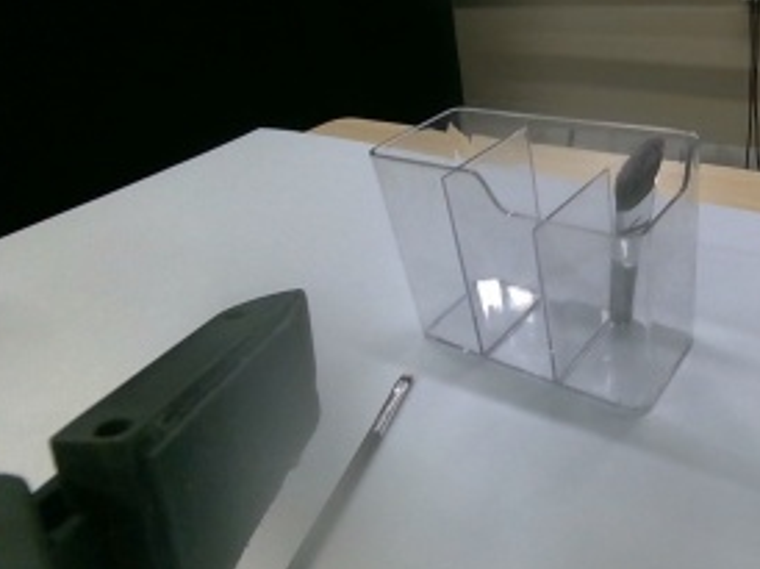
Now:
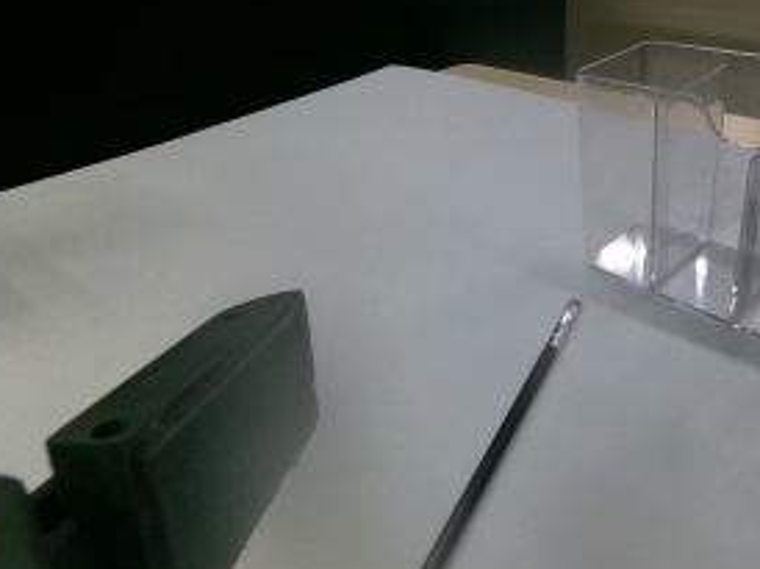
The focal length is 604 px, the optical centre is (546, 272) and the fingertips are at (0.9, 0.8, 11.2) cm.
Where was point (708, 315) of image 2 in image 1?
[535, 376]
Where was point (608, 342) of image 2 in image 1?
[435, 417]
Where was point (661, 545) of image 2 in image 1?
out of view
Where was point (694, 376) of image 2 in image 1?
[517, 444]
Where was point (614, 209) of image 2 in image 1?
[435, 281]
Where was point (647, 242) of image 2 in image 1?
[470, 311]
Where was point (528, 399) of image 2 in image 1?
[349, 487]
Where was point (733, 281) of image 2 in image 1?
[549, 344]
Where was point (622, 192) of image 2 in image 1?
[436, 265]
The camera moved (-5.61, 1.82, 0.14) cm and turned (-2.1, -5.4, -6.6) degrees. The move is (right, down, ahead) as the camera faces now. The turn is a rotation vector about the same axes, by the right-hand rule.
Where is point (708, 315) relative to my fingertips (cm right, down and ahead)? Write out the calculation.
Same point in image 1: (535, 376)
Lens distortion: small
With the camera's turn undone = (535, 376) rotated by (2.1, 5.4, 6.6) degrees = (581, 355)
Disparity in x = 581 − 708 = -127 px
Pixels from centre = 581 − 546 = 35 px
Depth = (focal length × move right − pixels from centre × move ahead) ÷ disparity = (604 × (-5.61) − 35 × 0.14) ÷ (-127) = (-3388.44 − 4.9) ÷ (-127) = -3393.34 ÷ (-127) = 26.7 cm
Right of the camera = (x − centre x) × depth ÷ focal length = (708 − 546) × 26.7 ÷ 604 = 7.2 cm
Down from the camera = (y − centre y) × depth ÷ focal length = (315 − 272) × 26.7 ÷ 604 = 1.9 cm
Offset = (right, down, depth) − fingertips = (7.2, 1.9, 26.7) − (0.9, 0.8, 11.2) = (6.3, 1.1, 15.5) cm
Is that point where the fingertips would close? no
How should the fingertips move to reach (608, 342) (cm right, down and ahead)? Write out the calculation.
Same point in image 1: (435, 417)
Lens distortion: small
With the camera's turn undone = (435, 417) rotated by (2.1, 5.4, 6.6) degrees = (479, 382)
Disparity in x = 479 − 608 = -129 px
Pixels from centre = 479 − 546 = -67 px
Depth = (focal length × move right − pixels from centre × move ahead) ÷ disparity = (604 × (-5.61) − (-67) × 0.14) ÷ (-129) = (-3388.44 − (-9.38)) ÷ (-129) = -3379.06 ÷ (-129) = 26.2 cm
Right of the camera = (x − centre x) × depth ÷ focal length = (608 − 546) × 26.2 ÷ 604 = 2.7 cm
Down from the camera = (y − centre y) × depth ÷ focal length = (342 − 272) × 26.2 ÷ 604 = 3.0 cm
Offset = (right, down, depth) − fingertips = (2.7, 3.0, 26.2) − (0.9, 0.8, 11.2) = (1.8, 2.2, 15.0) cm
Is that point where the fingertips would close? no
